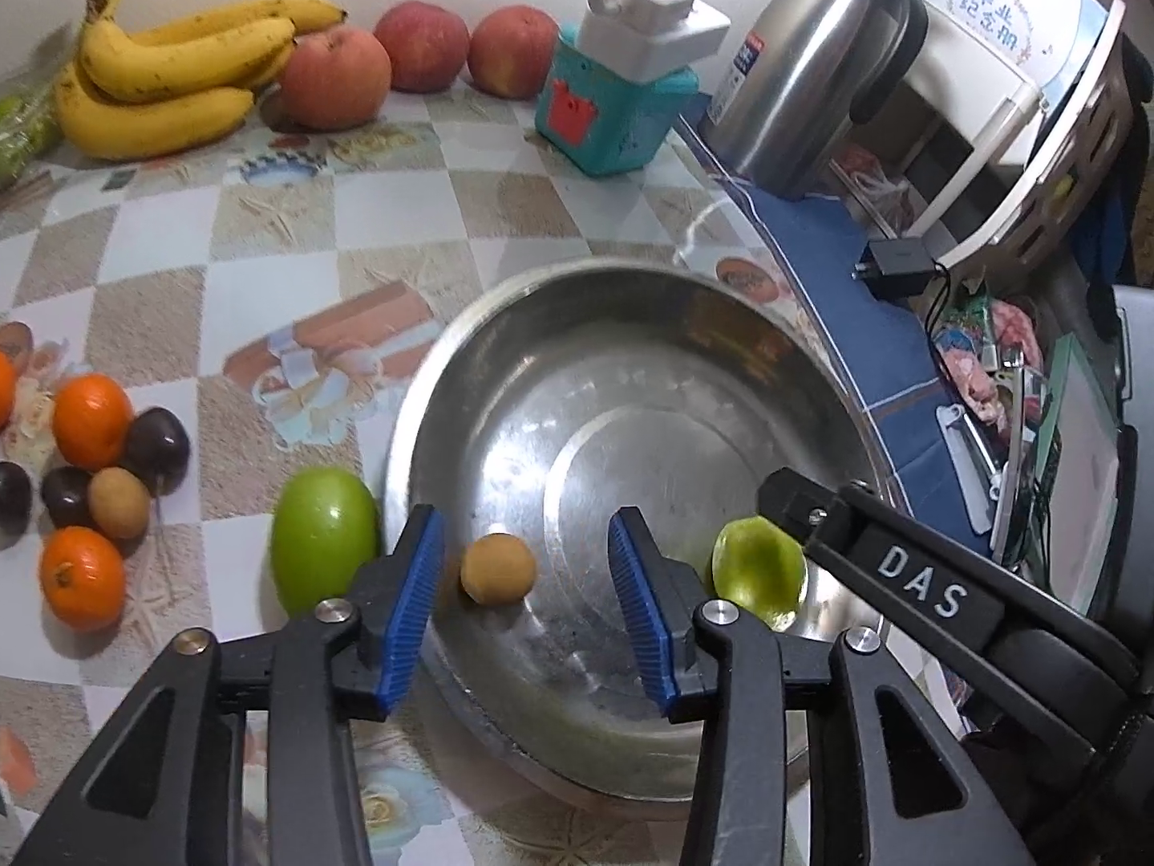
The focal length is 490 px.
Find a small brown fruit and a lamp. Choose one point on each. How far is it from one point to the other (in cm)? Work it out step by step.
Small brown fruit: pixel (498, 568), depth: about 14.7 cm
Lamp: pixel (653, 11), depth: about 18.7 cm
Gap in the image plane: about 25.5 cm
Depth gap = 18.7 - 14.7 = 4.0 cm
Straight-line distance = sqrt(gap in the image plane^2 + depth gap^2) = sqrt(25.5^2 + 4.0^2) = 25.8 cm
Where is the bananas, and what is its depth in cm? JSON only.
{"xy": [180, 71], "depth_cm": 19.7}
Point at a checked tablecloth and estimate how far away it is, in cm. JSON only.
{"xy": [151, 304], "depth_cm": 18.0}
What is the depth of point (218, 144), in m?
0.244
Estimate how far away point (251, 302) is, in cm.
19.5
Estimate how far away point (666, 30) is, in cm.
20.3
